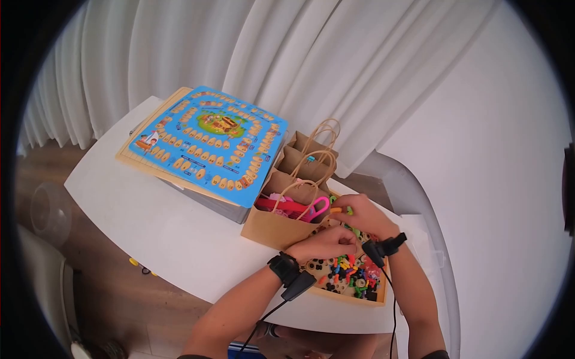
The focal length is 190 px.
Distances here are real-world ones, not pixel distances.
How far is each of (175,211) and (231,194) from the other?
0.611 ft

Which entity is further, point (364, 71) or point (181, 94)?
point (364, 71)

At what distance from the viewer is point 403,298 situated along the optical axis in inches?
11.56

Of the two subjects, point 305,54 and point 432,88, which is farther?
point 432,88

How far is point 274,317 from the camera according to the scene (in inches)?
13.07

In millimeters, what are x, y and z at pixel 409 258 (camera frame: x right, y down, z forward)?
(232, 140, 302)

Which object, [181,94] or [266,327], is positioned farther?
[266,327]

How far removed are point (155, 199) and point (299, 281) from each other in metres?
0.38

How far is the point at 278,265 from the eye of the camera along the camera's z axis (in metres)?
0.31

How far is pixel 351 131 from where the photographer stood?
905mm

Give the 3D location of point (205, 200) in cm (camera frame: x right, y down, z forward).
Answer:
(-19.4, 2.4, 36.6)

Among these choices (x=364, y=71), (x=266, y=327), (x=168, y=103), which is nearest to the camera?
(x=168, y=103)

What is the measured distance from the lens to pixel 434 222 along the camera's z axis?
127.4cm

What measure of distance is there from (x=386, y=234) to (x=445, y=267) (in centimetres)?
147.2

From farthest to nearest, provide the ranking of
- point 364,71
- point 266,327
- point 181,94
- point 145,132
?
point 266,327
point 364,71
point 181,94
point 145,132

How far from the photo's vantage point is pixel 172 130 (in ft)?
0.99

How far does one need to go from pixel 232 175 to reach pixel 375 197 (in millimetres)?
1577

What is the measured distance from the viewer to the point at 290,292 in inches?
12.03

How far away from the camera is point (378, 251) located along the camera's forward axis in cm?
36.6

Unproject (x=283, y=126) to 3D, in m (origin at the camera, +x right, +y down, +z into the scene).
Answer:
(-0.030, -0.162, 0.453)

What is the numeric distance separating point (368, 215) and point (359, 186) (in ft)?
4.27

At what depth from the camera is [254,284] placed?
0.28m

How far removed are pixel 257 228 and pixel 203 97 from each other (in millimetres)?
354
